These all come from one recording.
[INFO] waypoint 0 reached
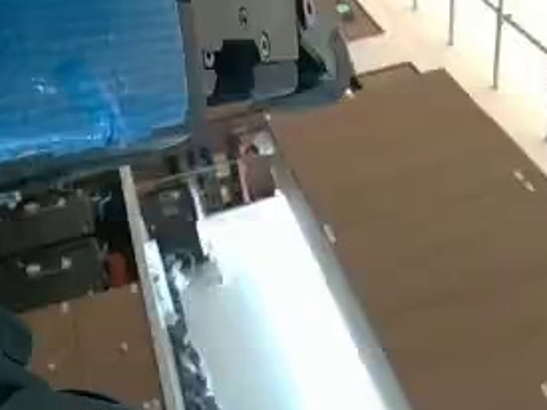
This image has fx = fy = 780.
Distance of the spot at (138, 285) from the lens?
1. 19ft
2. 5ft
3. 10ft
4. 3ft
3. 10ft
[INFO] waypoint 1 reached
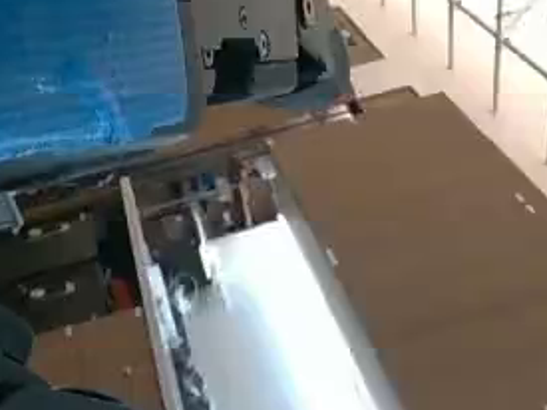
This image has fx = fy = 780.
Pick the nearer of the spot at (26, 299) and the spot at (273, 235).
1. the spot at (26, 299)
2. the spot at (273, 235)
1. the spot at (26, 299)
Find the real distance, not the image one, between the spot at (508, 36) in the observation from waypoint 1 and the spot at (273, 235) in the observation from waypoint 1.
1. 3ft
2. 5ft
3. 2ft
2. 5ft
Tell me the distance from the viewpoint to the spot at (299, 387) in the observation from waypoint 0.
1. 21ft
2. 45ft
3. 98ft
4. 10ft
4. 10ft
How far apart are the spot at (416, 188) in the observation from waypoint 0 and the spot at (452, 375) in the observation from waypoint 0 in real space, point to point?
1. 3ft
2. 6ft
1. 3ft
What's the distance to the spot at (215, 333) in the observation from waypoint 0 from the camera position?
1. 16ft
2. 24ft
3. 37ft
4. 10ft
4. 10ft
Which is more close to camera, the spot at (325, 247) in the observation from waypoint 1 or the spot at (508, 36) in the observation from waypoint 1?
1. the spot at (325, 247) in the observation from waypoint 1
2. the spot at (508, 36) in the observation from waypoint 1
1. the spot at (325, 247) in the observation from waypoint 1
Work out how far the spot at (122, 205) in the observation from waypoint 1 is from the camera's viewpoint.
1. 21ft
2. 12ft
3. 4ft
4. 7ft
2. 12ft
